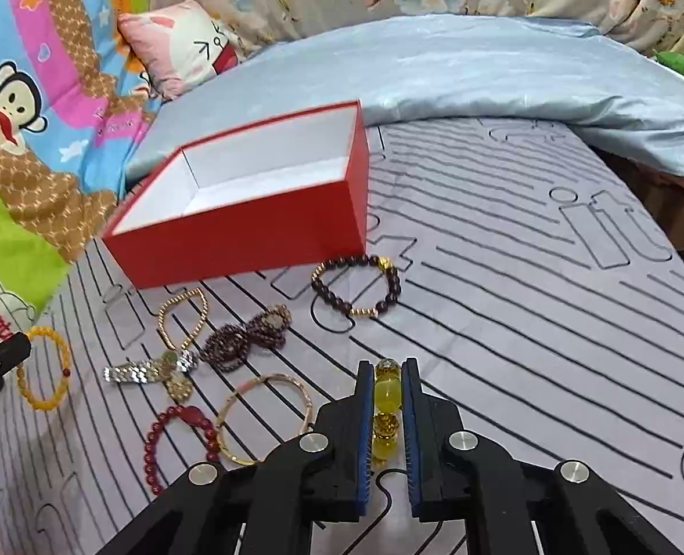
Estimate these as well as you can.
Looking through the camera, the silver link watch located at (149,370) is about 235 mm away.
Looking through the camera, the red box located at (248,225) is about 250 mm away.
Looking through the camera, the striped grey bedsheet located at (532,301) is about 200 mm away.
